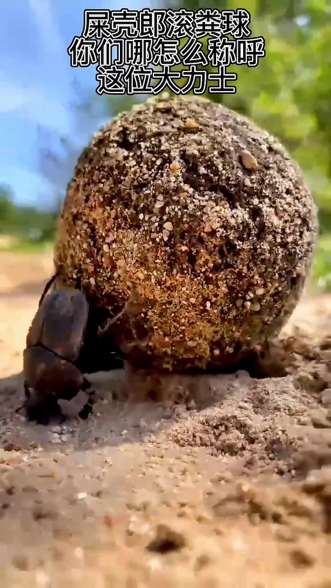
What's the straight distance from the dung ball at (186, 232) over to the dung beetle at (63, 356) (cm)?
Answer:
2.7
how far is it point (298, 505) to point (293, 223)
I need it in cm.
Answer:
5.0
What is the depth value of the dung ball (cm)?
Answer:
11.5
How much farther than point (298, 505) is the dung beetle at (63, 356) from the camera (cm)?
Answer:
2.9
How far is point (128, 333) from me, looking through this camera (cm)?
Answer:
12.2
